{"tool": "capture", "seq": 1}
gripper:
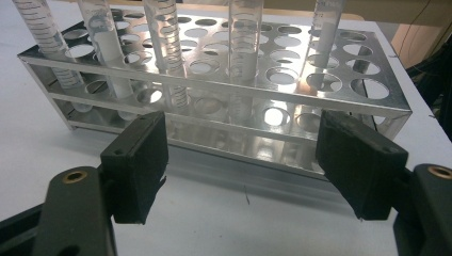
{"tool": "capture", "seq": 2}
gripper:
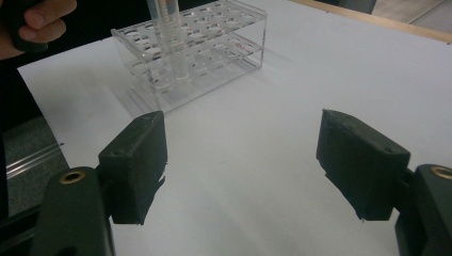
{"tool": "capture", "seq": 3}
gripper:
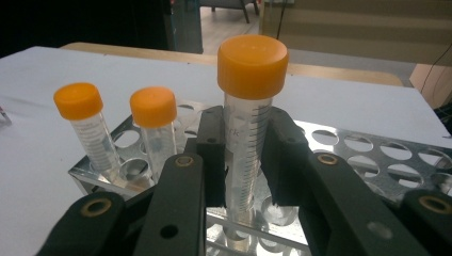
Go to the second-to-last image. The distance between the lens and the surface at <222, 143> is 0.224 m.
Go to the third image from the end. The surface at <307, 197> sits 0.157 m from the camera.
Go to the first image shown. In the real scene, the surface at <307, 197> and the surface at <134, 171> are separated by 0.125 m, point to point.
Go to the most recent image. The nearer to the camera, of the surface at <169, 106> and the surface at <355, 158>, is the surface at <169, 106>.
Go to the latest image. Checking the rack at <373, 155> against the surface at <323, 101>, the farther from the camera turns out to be the surface at <323, 101>.
